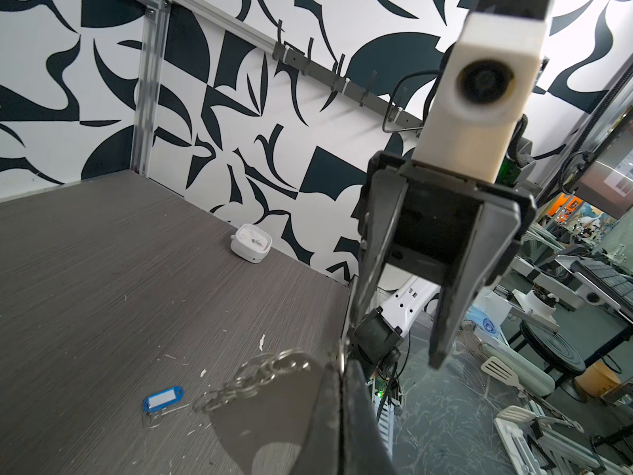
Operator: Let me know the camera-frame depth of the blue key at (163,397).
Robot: 40.2 cm.
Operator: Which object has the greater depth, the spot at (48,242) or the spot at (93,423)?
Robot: The spot at (48,242).
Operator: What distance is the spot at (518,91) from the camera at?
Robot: 10.5 cm.
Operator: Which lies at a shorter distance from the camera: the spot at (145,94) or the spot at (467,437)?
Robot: The spot at (467,437).
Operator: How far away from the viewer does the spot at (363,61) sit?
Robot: 60.0 cm.
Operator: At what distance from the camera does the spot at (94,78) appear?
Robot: 63.9 cm.
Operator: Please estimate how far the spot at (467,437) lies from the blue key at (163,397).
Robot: 56.1 cm.
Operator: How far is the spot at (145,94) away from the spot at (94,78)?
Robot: 12.3 cm.
